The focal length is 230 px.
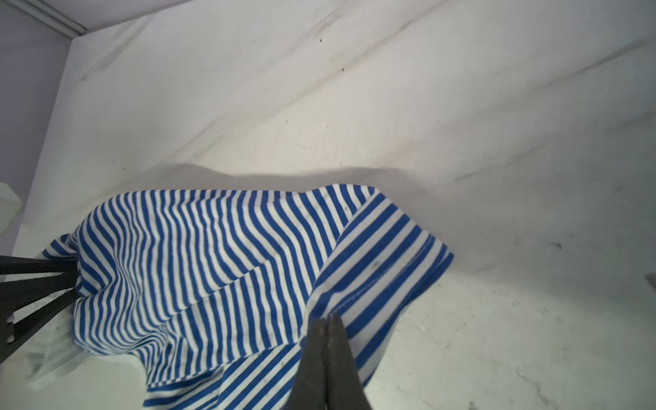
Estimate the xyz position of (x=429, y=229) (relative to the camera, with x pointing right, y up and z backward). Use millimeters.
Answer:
(70, -18, -151)

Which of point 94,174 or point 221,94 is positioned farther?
point 94,174

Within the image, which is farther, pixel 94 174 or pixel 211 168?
pixel 94 174

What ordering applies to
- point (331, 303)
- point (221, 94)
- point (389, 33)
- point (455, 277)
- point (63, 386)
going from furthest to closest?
point (63, 386) → point (221, 94) → point (389, 33) → point (455, 277) → point (331, 303)

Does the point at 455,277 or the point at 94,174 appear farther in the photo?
the point at 94,174

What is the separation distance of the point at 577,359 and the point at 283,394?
0.17 meters

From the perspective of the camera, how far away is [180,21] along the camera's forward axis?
12.45 inches

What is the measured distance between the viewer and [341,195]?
164mm

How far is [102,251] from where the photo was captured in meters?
0.24

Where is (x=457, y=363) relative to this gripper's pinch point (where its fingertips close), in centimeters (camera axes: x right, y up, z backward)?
(7.8, -3.9, -4.0)

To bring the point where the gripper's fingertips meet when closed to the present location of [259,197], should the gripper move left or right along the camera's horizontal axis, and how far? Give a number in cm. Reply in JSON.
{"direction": "left", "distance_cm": 5.4}

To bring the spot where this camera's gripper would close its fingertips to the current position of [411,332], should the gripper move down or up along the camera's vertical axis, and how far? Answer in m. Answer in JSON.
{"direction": "down", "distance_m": 0.028}

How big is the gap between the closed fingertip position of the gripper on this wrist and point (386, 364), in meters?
0.08

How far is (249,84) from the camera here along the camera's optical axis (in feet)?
0.79

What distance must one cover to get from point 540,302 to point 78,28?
817 mm

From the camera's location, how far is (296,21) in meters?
0.23

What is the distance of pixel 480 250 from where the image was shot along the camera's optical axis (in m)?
0.14

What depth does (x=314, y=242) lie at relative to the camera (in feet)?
0.56

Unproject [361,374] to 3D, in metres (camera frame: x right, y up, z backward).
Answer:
(0.016, -0.067, -0.095)

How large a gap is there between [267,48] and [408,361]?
0.28 metres

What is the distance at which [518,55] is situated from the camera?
145 mm

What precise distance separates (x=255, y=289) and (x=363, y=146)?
0.14 m

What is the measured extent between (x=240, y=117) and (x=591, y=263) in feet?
0.91

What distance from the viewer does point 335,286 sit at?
0.383 feet

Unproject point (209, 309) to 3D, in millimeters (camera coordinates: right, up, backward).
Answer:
(-98, -86, -196)

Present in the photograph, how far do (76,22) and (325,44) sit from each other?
2.010 feet

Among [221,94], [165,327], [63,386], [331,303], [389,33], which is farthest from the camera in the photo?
[63,386]
